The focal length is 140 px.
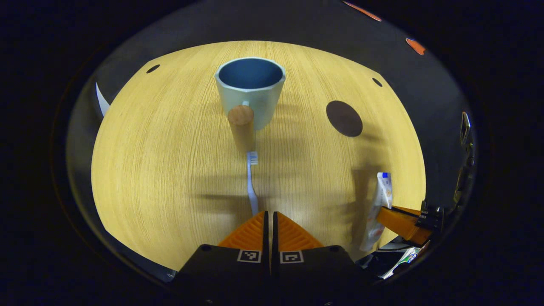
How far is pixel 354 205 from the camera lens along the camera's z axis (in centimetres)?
19.6

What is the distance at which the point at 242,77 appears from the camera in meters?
0.16

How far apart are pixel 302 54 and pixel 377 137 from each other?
0.38 metres

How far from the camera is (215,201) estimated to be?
0.17 metres

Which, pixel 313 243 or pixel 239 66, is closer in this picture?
pixel 313 243

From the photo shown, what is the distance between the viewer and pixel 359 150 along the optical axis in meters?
0.23

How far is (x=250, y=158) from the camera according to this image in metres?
0.20

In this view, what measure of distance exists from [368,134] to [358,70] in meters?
0.40

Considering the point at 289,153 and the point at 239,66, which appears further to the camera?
the point at 289,153

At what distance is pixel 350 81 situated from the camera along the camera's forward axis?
1.058ft

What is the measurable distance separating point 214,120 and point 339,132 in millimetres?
232

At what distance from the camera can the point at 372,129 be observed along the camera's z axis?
260mm

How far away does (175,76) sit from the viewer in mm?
243

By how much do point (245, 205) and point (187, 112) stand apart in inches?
8.52

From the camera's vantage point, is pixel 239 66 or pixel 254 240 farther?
pixel 239 66

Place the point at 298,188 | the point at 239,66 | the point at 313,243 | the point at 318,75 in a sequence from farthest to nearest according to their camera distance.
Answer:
1. the point at 318,75
2. the point at 298,188
3. the point at 239,66
4. the point at 313,243

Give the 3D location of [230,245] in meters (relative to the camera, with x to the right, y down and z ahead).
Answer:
(-0.031, 0.079, 0.080)

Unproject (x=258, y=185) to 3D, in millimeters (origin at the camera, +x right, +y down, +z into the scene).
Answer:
(-18, 49, 189)

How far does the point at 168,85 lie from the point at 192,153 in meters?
0.26

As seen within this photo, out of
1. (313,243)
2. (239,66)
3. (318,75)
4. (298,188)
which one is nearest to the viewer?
(313,243)

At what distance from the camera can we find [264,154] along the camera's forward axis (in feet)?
0.67

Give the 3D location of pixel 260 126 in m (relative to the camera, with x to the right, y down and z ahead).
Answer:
(-0.016, -0.051, 0.203)

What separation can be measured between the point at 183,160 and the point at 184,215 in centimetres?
9.9
